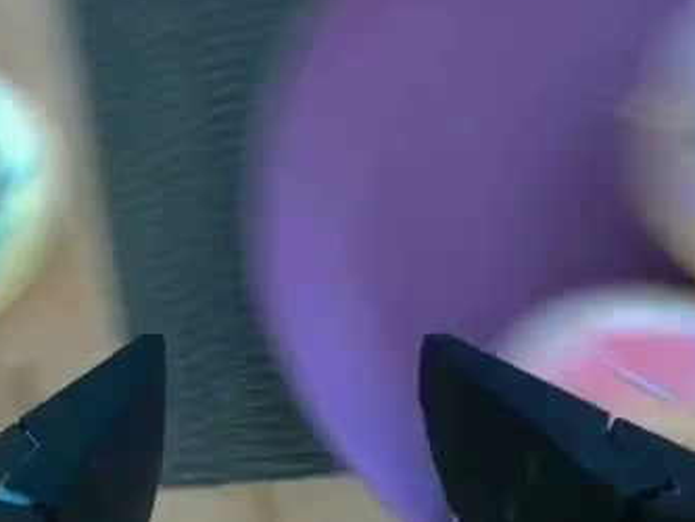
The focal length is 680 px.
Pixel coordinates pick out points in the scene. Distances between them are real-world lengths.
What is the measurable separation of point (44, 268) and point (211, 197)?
0.07 m

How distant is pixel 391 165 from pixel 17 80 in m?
0.13

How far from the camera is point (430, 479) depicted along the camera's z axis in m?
0.20

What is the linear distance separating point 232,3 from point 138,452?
15.5cm

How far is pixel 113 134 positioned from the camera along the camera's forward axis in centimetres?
21.2

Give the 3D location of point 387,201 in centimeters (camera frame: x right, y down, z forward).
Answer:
(1.0, -1.7, 19.4)

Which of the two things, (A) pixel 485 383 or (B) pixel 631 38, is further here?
(B) pixel 631 38

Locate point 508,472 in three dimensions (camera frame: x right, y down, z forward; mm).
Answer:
(18, 25, 84)

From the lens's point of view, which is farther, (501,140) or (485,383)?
(501,140)

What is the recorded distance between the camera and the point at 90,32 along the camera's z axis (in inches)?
8.25

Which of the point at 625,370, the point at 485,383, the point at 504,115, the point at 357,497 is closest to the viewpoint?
the point at 485,383

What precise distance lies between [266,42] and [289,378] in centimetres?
10.2

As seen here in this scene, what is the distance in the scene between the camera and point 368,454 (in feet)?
0.65

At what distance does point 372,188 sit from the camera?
0.19 m

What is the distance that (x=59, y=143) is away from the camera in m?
0.21

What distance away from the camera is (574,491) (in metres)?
0.07

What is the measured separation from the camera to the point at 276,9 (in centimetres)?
19.8

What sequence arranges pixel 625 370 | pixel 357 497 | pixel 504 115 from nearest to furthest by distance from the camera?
1. pixel 625 370
2. pixel 504 115
3. pixel 357 497

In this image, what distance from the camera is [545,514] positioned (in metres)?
0.08

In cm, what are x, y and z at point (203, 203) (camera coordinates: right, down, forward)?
(-4.6, -1.8, 21.2)

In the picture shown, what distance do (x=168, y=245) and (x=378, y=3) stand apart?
0.317ft

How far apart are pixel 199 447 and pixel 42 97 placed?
12.8 centimetres
